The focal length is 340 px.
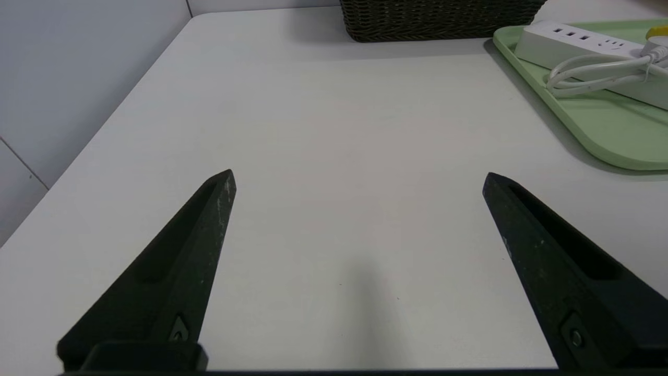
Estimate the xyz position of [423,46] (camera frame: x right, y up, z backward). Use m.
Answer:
(0.112, 0.179, -0.417)

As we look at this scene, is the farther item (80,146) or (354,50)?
(354,50)

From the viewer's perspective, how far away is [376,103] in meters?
0.328

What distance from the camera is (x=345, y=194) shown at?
0.802 feet

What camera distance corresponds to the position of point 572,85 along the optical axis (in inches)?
12.39

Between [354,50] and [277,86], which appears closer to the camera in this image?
[277,86]

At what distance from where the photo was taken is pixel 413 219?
0.737 ft

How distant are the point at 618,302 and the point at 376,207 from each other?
168 millimetres

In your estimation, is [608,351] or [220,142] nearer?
[608,351]

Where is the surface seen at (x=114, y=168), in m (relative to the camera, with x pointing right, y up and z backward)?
(-0.183, 0.018, -0.278)

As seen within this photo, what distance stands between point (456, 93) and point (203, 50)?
32.9cm

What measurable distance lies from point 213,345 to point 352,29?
1.280ft

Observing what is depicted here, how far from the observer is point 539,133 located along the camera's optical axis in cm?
28.2

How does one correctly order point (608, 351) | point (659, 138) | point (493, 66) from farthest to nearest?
1. point (493, 66)
2. point (659, 138)
3. point (608, 351)

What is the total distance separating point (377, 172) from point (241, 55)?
27.8cm

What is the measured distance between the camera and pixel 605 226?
212 mm

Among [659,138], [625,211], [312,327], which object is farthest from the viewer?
[659,138]

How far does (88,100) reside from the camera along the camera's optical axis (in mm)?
333

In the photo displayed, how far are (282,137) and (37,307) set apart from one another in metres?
0.200

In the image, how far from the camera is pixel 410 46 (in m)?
0.420

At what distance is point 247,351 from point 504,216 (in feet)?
0.452

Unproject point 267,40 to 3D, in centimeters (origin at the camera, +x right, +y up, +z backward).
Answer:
(-8.9, 20.3, -45.8)

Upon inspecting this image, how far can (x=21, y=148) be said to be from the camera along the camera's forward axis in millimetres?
263
